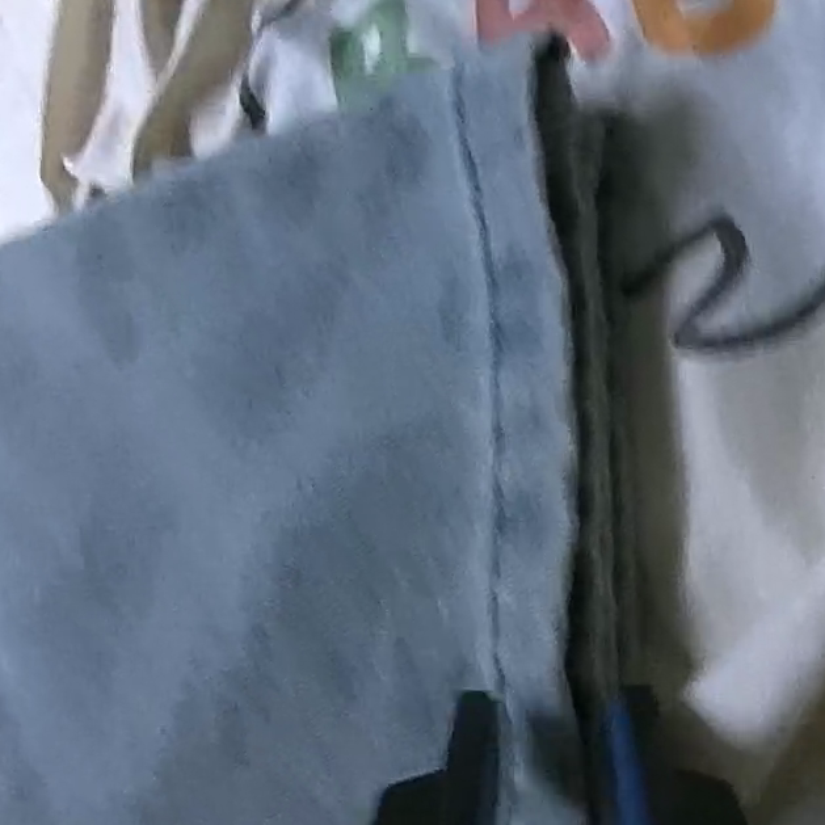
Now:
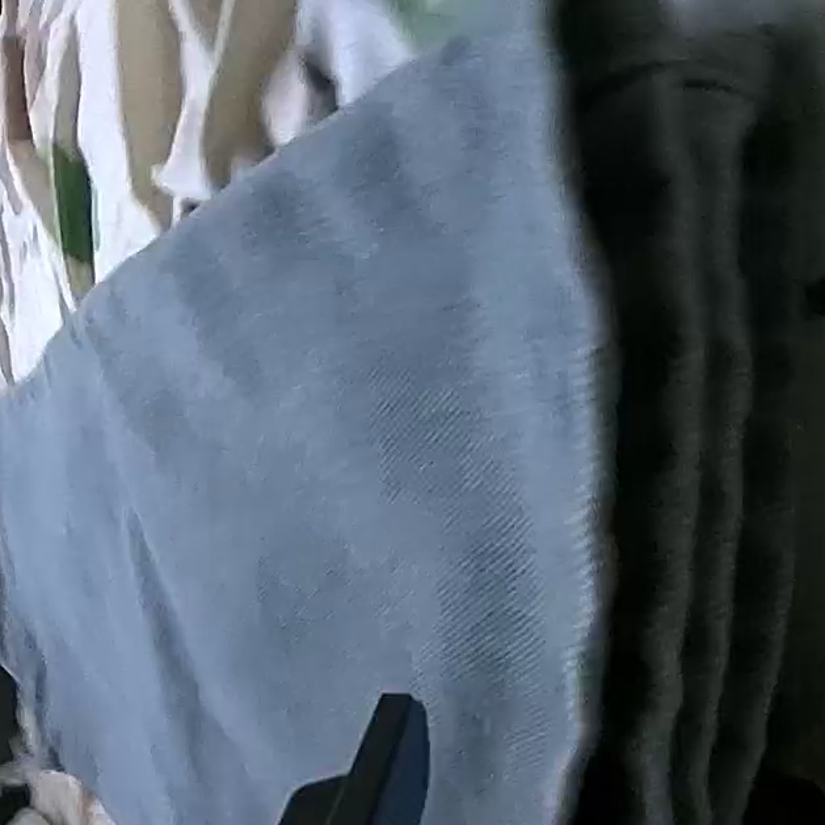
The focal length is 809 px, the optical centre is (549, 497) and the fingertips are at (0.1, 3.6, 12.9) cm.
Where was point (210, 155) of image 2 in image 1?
[138, 151]
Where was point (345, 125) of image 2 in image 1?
[284, 143]
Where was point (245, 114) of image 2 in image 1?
[174, 125]
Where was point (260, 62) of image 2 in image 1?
[199, 86]
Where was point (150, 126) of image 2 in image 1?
[66, 122]
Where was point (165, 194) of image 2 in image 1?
[74, 181]
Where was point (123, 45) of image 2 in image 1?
[58, 49]
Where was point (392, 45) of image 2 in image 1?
[325, 95]
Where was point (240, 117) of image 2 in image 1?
[170, 126]
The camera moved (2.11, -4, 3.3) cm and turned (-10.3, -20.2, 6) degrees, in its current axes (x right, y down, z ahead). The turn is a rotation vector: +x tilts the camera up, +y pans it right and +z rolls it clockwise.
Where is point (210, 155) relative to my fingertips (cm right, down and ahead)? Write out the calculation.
Match in image 1: (138, 151)
Lens distortion: too large to triangulate
Estimated depth: about 15.5 cm
Right of the camera: about -7.5 cm
Down from the camera: about -7.5 cm
From the fingertips = (right, down, depth) - fingertips = (-7.5, -7.5, 15.5) - (0.1, 3.6, 12.9) = (-7.6, -11.1, 2.6) cm
Would closing now pinch that exact spot? no
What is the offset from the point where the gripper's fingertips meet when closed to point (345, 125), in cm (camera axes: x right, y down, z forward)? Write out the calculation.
Match in image 1: (284, 143)
Lens distortion: too large to triangulate
Estimated depth: about 11.9 cm
Right of the camera: about -3.3 cm
Down from the camera: about -6.1 cm
From the fingertips = (right, down, depth) - fingertips = (-3.3, -6.1, 11.9) - (0.1, 3.6, 12.9) = (-3.4, -9.7, -1.0) cm
Would closing now pinch that exact spot? no
